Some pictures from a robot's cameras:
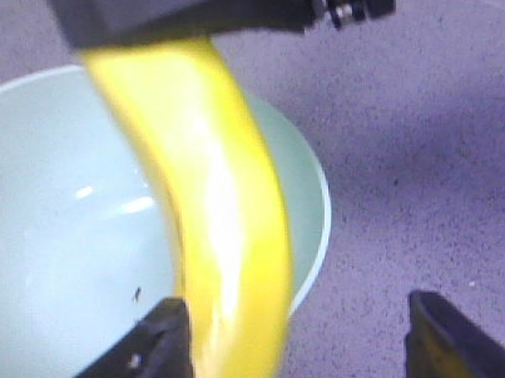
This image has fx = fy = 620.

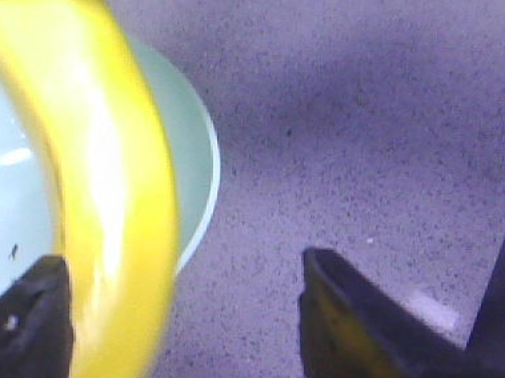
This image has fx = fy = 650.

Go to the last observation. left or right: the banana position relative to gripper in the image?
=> left
